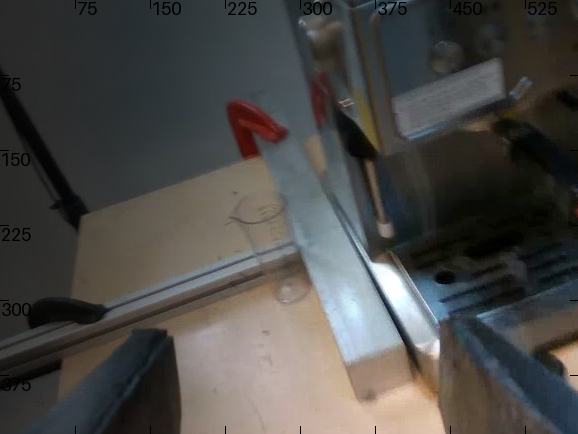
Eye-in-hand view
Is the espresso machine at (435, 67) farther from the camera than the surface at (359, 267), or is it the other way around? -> The surface at (359, 267) is the more distant one.
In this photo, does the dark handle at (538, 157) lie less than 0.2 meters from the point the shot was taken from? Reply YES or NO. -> NO.
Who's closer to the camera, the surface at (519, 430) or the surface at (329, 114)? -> Pretty sure it's the surface at (519, 430).
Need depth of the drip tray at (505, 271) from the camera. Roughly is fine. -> It's roughly 0.50 meters from the lens.
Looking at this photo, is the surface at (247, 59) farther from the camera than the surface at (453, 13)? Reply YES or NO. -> YES.
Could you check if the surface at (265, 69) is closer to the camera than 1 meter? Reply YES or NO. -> NO.
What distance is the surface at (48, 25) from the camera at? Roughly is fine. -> Around 1.09 meters.
